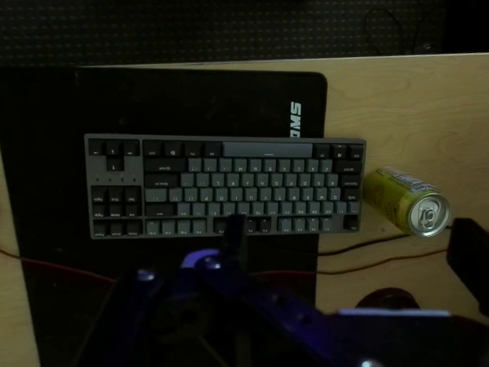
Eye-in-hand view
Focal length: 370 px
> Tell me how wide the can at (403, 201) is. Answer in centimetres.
6.4 centimetres
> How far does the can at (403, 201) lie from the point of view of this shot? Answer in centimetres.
45.2 centimetres
